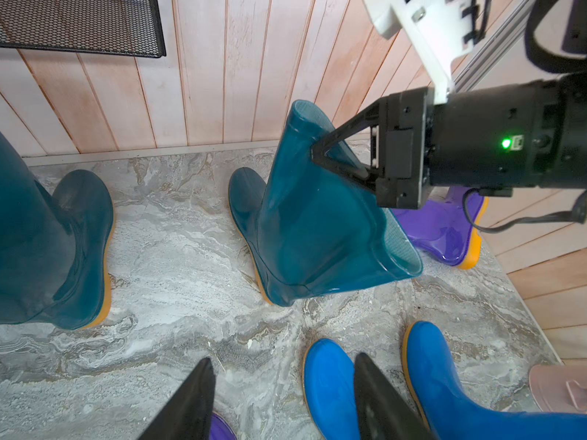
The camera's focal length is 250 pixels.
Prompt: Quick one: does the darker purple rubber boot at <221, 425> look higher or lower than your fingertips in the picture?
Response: lower

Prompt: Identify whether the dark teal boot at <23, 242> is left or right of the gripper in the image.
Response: left

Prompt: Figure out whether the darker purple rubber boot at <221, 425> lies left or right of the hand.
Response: left

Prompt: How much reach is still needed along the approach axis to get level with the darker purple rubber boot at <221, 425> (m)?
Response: 0.110

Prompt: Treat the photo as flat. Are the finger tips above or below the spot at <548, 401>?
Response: above

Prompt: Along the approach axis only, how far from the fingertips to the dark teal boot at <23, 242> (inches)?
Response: 4.4

